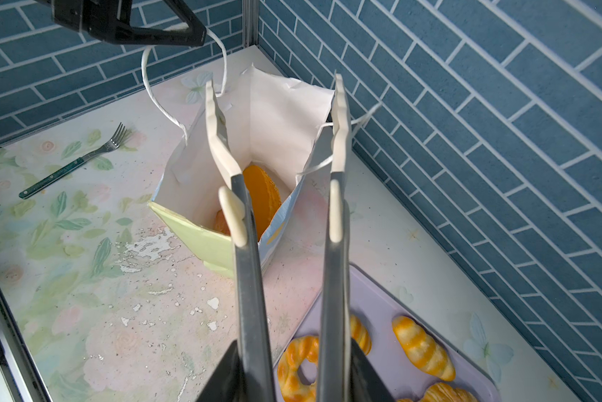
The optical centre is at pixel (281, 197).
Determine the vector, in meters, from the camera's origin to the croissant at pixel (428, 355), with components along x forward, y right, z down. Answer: (0.433, 0.247, 0.238)
